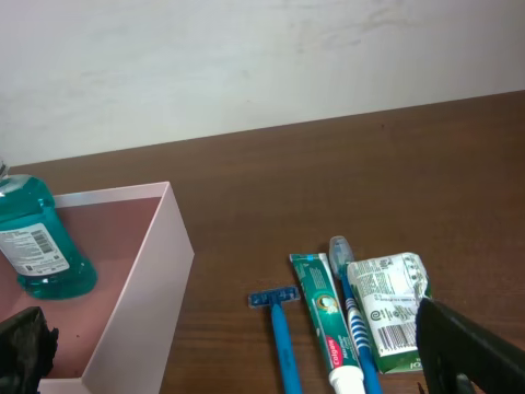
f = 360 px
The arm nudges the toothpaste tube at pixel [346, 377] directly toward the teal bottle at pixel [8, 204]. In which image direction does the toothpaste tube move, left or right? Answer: left
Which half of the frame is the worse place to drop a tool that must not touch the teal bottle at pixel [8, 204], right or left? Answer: left
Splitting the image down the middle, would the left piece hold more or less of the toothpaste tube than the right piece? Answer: less
